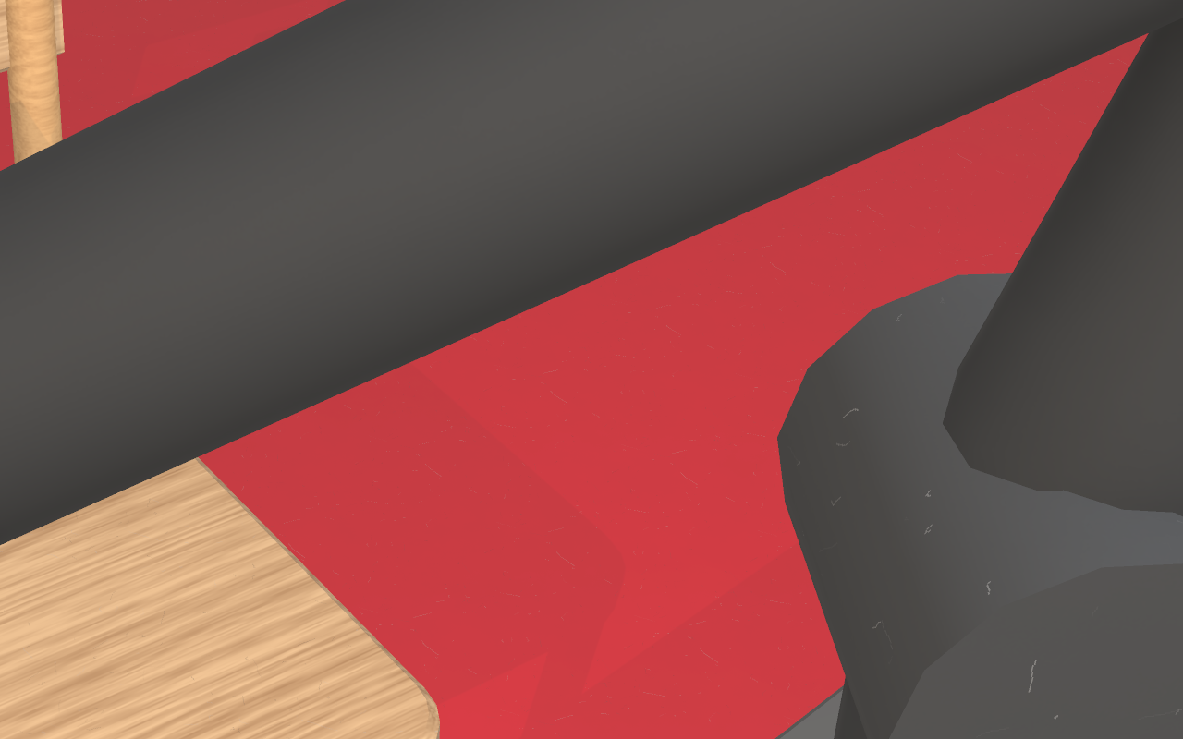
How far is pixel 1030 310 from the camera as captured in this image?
387 millimetres

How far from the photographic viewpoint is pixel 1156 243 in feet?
1.197

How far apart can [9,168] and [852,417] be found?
147 millimetres

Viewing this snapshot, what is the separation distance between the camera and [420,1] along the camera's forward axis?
0.356 metres

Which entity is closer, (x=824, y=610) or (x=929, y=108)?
(x=929, y=108)

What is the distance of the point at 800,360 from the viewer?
2.356 m

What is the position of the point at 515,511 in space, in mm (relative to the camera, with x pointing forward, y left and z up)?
(2144, 67, -124)

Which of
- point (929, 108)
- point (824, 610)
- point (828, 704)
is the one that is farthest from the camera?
point (828, 704)

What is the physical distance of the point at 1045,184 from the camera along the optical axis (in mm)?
2650

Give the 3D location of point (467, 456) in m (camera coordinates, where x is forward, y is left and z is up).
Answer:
(2.200, 0.112, -0.079)

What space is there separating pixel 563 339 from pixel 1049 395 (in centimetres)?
197.5

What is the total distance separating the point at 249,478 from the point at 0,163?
1.893 ft

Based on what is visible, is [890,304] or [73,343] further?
[890,304]

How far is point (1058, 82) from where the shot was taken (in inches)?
111.57

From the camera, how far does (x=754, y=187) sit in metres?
0.357

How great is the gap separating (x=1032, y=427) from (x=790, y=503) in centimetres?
7.2

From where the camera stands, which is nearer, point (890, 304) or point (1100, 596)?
point (1100, 596)

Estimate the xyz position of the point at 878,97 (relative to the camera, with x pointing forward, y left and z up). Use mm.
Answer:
(344, -40, 38)

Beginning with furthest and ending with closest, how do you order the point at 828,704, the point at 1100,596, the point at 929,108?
1. the point at 828,704
2. the point at 1100,596
3. the point at 929,108

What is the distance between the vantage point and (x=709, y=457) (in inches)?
87.57

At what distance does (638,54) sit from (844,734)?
15.4 cm

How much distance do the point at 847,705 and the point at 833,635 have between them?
0.070 feet

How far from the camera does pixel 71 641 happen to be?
1314 millimetres
